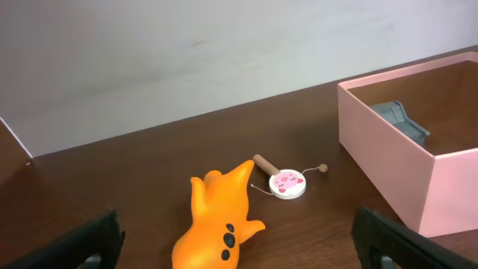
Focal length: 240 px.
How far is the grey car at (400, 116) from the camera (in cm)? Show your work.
Physical size ≈ 6.3 cm
Opposite edges: (382, 103), (426, 136)
Apparent size = √((426 - 382)² + (136 - 103)²) = 55 px
Depth = focal length · physical size / apparent size = 240 · 6.3 / 55 = 27.5 cm
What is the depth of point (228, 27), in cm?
54.1
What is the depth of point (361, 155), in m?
0.32
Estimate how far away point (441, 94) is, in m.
0.35
